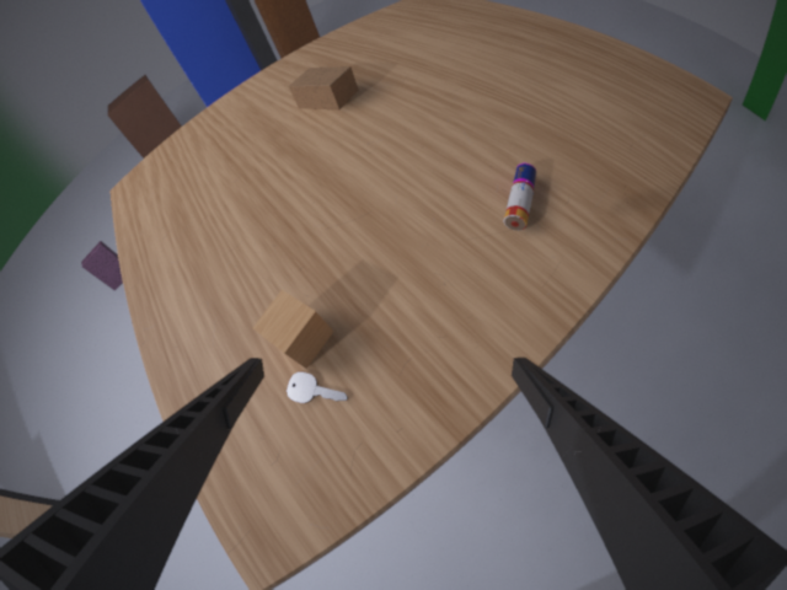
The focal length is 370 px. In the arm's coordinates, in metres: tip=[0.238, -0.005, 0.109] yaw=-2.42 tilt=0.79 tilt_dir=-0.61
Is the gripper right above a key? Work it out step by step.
Key: at (310, 390)
Where the gripper would land if lowered straight down: (429, 420)
Gap right in the image ≈ -0.094 m
Gap up in the image ≈ 0.027 m
Image right, in the arm's axes = (cos(yaw), sin(yaw)) = (cos(-2.42), sin(-2.42)) = (-0.751, -0.661)
Image up, in the arm's axes = (-sin(yaw), cos(yaw)) = (0.661, -0.751)
Move = gap right × image right + gap up × image up = -0.094 × (-0.751, -0.661) + 0.027 × (0.661, -0.751) = (0.088, 0.042) m
New position = tip + move = (0.238, -0.005) + (0.088, 0.042) = (0.326, 0.037) m
Length of the move = √(0.088² + 0.042²) = 0.098 m
Lined up (within 0.02 m)? 0.098 ≥ 0.02, so no
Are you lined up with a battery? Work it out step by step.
Battery: at (520, 197)
Where the gripper would land if lowered straight down: (429, 420)
Gap right in the image ≈ 0.096 m
Gap up in the image ≈ 0.180 m
Image right, in the arm's axes = (cos(yaw), sin(yaw)) = (cos(-2.42), sin(-2.42)) = (-0.751, -0.661)
Image up, in the arm's axes = (-sin(yaw), cos(yaw)) = (0.661, -0.751)
Move = gap right × image right + gap up × image up = 0.096 × (-0.751, -0.661) + 0.180 × (0.661, -0.751) = (0.047, -0.199) m
New position = tip + move = (0.238, -0.005) + (0.047, -0.199) = (0.285, -0.204) m
Length of the move = √(0.047² + (-0.199)²) = 0.204 m
Lined up (within 0.02 m)? 0.204 ≥ 0.02, so no
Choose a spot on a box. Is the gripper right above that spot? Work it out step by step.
Box: at (324, 87)
Where the gripper would land if lowered straight down: (429, 420)
Gap right in the image ≈ -0.112 m
Gap up in the image ≈ 0.418 m
Image right, in the arm's axes = (cos(yaw), sin(yaw)) = (cos(-2.42), sin(-2.42)) = (-0.751, -0.661)
Image up, in the arm's axes = (-sin(yaw), cos(yaw)) = (0.661, -0.751)
Move = gap right × image right + gap up × image up = -0.112 × (-0.751, -0.661) + 0.418 × (0.661, -0.751) = (0.360, -0.240) m
New position = tip + move = (0.238, -0.005) + (0.360, -0.240) = (0.598, -0.245) m
Length of the move = √(0.360² + (-0.240)²) = 0.433 m
Lined up (within 0.02 m)? 0.433 ≥ 0.02, so no
